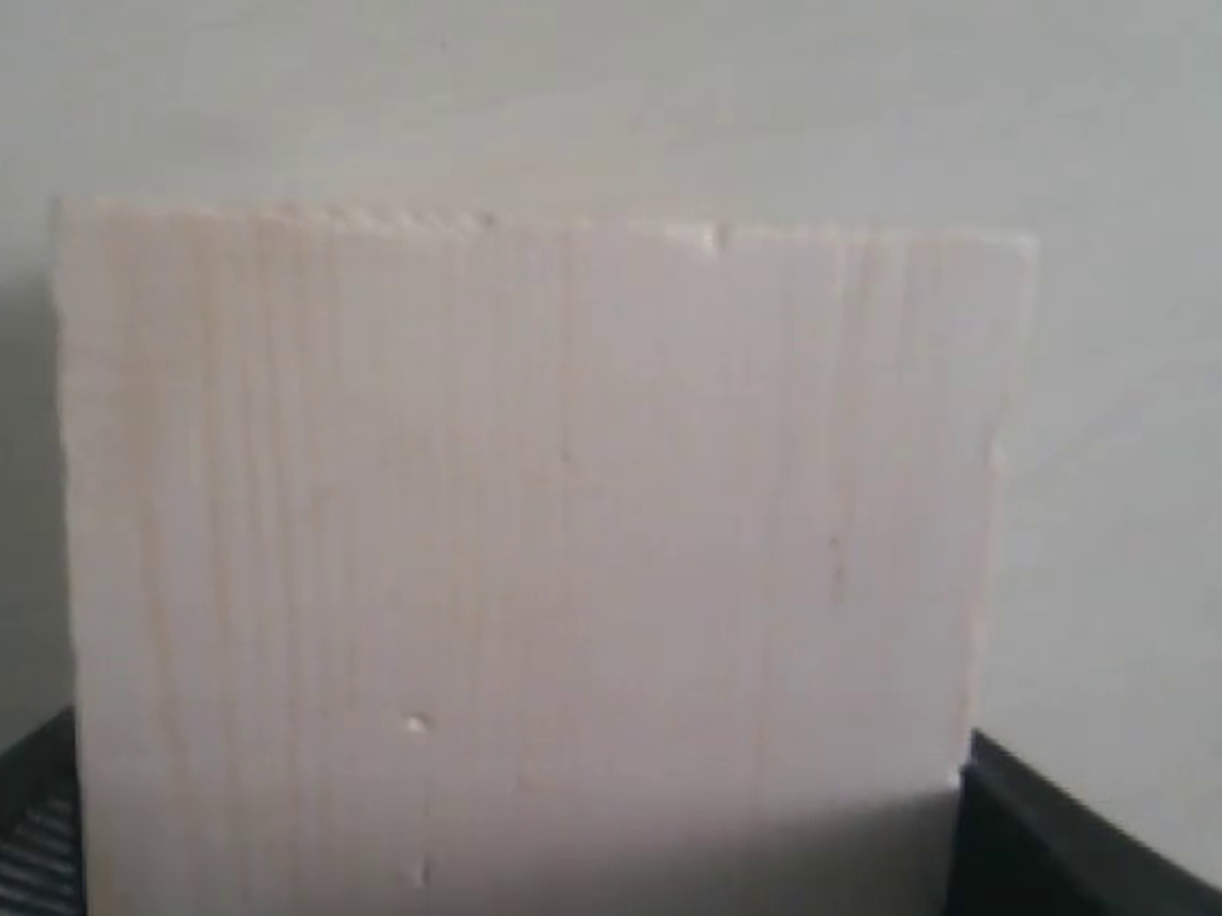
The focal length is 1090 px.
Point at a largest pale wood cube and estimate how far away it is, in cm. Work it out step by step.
Pixel: (528, 566)
Edge pixels: (75, 632), (973, 661)
Size in the image = √((973 − 75)² + (661 − 632)²) = 898 px
True size ≈ 6.9 cm
Depth = focal length × true size / size in the image = 1090 × 6.9 / 898 = 8.4 cm
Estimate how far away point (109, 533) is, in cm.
8.0
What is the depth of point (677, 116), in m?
0.168
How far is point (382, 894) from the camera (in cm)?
7.7
